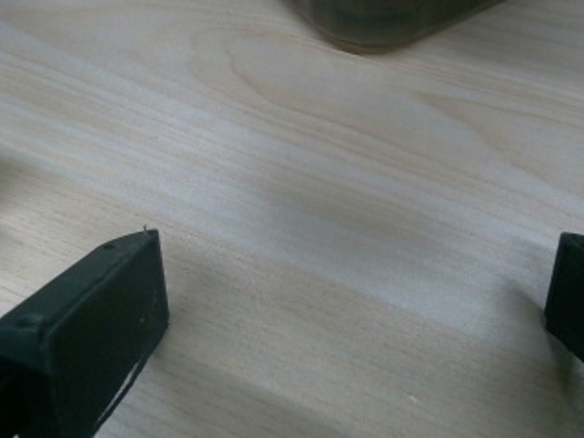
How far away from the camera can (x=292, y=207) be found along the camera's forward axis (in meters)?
0.11

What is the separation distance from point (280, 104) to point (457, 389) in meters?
0.10

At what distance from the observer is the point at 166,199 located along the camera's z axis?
0.12 metres

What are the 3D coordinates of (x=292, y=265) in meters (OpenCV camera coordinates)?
(0.000, 0.012, 0.104)

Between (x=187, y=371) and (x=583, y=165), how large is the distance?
0.402 ft

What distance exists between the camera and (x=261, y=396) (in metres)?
0.09

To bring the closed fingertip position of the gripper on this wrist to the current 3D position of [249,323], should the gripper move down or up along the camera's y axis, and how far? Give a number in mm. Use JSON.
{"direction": "down", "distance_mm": 19}

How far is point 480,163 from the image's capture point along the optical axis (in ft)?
0.37

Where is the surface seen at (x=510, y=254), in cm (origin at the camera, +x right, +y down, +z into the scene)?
(5.7, 0.9, 10.0)

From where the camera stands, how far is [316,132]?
0.12m

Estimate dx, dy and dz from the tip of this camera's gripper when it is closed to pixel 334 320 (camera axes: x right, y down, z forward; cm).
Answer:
(-0.6, 1.8, -1.5)

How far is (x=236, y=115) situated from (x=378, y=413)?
0.09 meters

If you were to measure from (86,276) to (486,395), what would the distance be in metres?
0.09

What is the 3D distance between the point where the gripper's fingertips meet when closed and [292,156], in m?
0.03

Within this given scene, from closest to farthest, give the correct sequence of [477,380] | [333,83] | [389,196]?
[477,380] → [389,196] → [333,83]

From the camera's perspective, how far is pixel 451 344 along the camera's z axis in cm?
9.2

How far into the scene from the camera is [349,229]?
0.11 metres

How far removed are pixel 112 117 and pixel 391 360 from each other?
0.365ft

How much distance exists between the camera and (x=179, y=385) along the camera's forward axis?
3.63 inches

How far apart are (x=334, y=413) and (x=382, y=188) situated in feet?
0.20

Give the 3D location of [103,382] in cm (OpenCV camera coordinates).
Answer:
(-2.9, 2.6, 6.4)

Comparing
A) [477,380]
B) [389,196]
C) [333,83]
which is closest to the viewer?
[477,380]

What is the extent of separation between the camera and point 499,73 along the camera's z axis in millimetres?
129

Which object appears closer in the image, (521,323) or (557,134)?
(521,323)

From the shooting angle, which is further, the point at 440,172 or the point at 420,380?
the point at 440,172

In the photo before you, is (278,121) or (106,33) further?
(106,33)

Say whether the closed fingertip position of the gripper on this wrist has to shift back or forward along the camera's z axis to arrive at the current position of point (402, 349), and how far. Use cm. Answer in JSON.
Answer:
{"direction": "back", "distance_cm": 2.0}
